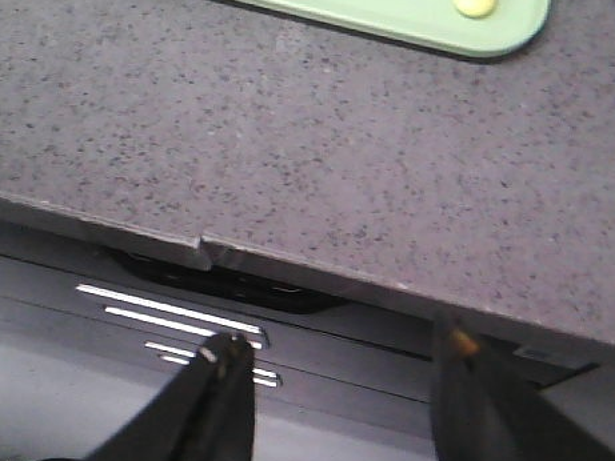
depth from camera for the spot at pixel (458,56)
Answer in cm. Reply in plain English.
=> It's roughly 33.8 cm from the lens.
Could you estimate how far the spot at pixel (54,431) is from the camera? Answer in cm. Reply in plain English.
=> It's 113.6 cm away.
If I'm looking through this camera, how far away is the spot at pixel (335,181)? Answer in cm. Reply in plain English.
=> Roughly 31.3 cm from the viewpoint.
depth from camera for the spot at pixel (343,292)
Answer in cm. Reply in plain English.
=> It's about 32.1 cm away.
What is the depth value of the spot at pixel (36,124)? Answer in cm. Reply in plain English.
=> It's 32.7 cm away.
What distance is there between the spot at pixel (343,292) and the spot at pixel (458,56)? Answer in cm. Reply in plain English.
=> It's about 13.7 cm.
What depth would a depth sensor at the camera report for the spot at pixel (78,111)? Answer in cm. Reply in plain English.
=> Its depth is about 33.0 cm.
Give the 3D distance separating the spot at pixel (407,245) and the spot at pixel (335,181). Answer in cm. Reply in plain English.
=> Around 4.6 cm.
